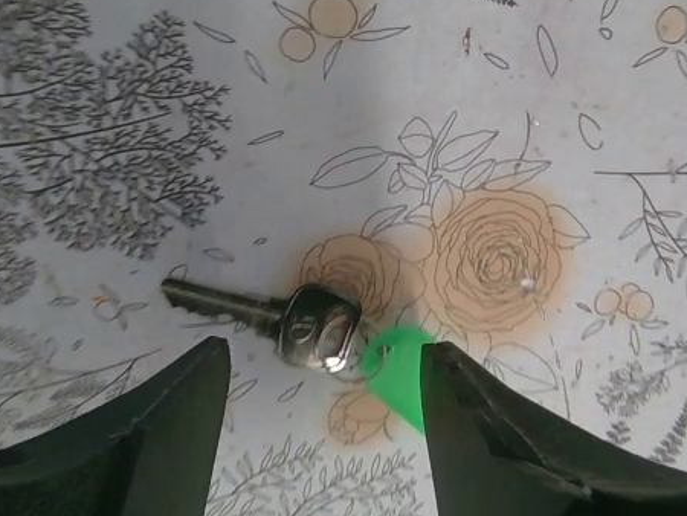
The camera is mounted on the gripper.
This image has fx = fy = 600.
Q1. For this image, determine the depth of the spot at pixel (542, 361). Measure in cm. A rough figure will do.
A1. roughly 17 centimeters

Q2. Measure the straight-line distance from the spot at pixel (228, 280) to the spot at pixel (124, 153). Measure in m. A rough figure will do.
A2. roughly 0.04 meters

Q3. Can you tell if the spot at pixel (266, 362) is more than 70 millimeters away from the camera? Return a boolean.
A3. true

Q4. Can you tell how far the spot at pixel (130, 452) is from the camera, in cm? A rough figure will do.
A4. roughly 8 centimeters

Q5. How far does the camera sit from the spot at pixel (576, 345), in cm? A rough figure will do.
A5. roughly 17 centimeters

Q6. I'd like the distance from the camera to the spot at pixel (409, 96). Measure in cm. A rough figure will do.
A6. roughly 15 centimeters

